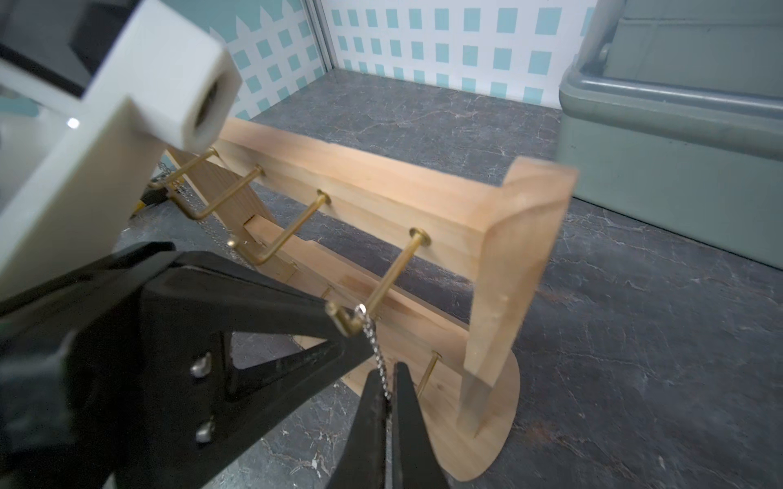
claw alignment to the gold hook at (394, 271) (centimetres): right by 0 / up by 5
